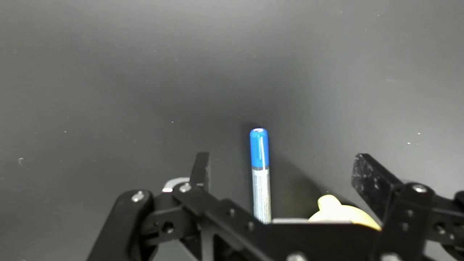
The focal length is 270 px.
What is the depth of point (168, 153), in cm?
27.9
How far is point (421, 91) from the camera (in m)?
0.258
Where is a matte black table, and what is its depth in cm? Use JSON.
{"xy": [108, 90], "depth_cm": 25.9}
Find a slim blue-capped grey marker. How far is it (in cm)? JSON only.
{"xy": [260, 173], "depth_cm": 27.0}
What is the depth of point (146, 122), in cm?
26.9
